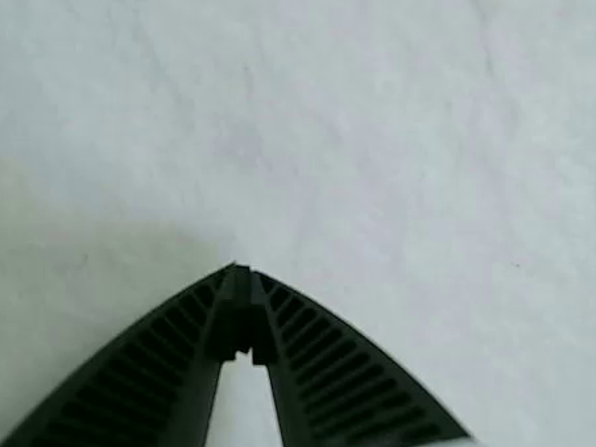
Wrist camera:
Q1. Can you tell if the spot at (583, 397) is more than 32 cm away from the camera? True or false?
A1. false

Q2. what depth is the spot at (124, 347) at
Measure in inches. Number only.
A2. 3.9

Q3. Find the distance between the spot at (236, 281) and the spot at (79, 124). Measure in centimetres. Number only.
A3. 5.1

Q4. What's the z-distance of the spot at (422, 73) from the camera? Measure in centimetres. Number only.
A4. 13.7

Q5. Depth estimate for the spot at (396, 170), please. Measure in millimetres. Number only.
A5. 136

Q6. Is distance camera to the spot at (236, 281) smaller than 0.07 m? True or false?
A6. false

